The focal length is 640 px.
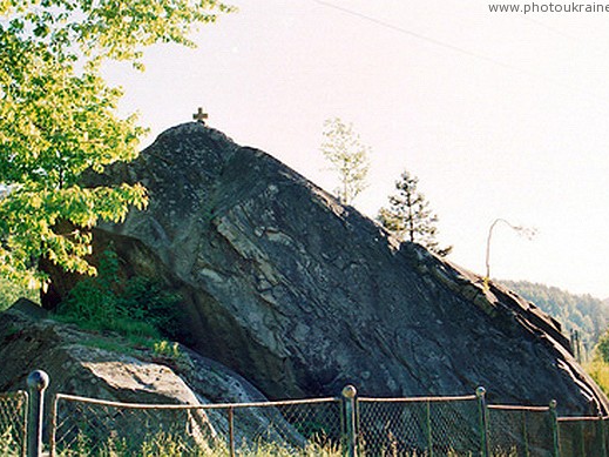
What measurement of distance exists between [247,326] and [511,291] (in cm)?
636

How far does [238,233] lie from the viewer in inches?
473

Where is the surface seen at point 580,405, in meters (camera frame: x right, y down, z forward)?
(5.18, 3.33, 12.10)

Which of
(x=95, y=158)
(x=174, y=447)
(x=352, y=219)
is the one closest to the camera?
(x=174, y=447)

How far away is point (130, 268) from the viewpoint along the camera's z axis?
12198 millimetres

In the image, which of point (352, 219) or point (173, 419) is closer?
point (173, 419)

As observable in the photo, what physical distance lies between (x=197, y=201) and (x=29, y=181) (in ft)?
11.8

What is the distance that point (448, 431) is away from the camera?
10844 mm

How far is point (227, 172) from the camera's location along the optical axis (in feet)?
44.1

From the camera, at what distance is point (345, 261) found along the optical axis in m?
12.5

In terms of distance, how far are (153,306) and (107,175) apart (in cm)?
292

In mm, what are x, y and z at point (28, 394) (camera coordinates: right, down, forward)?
(-1929, 1158, 4484)

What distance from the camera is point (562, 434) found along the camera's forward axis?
1155 cm

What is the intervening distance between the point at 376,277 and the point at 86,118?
6071 millimetres

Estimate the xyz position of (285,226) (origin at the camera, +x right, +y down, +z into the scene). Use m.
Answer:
(-0.36, -0.05, 12.39)

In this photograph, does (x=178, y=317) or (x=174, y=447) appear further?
(x=178, y=317)

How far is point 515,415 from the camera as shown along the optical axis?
11336 mm

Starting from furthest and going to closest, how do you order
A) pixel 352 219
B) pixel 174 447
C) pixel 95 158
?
pixel 352 219
pixel 95 158
pixel 174 447

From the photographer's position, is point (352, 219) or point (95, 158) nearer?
point (95, 158)

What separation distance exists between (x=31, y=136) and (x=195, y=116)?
520cm

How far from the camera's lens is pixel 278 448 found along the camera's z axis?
7.81 m

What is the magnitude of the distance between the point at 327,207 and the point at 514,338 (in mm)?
4471

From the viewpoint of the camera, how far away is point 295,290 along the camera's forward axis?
1179 cm
